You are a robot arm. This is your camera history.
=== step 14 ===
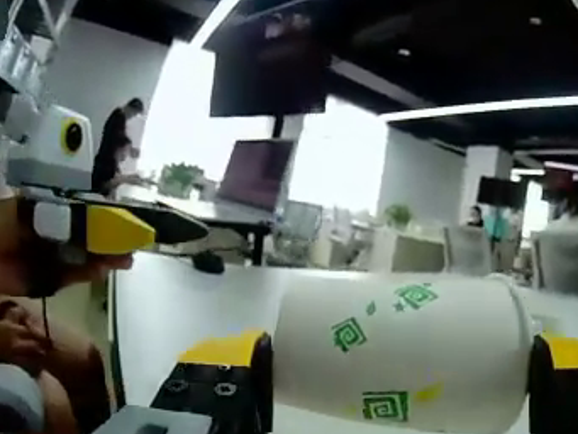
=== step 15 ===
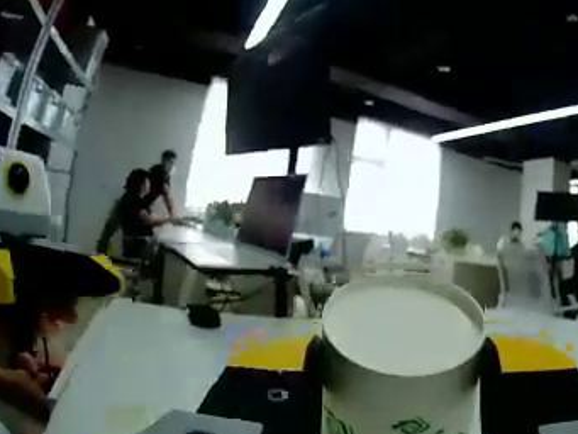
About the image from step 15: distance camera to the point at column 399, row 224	5.54 meters
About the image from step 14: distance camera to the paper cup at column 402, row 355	0.10 meters
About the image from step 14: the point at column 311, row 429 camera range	0.28 meters
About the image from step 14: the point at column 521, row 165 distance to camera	5.08 meters
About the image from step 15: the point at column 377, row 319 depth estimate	0.10 meters
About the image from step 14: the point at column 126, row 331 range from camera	0.40 meters
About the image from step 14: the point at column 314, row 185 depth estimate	5.57 meters
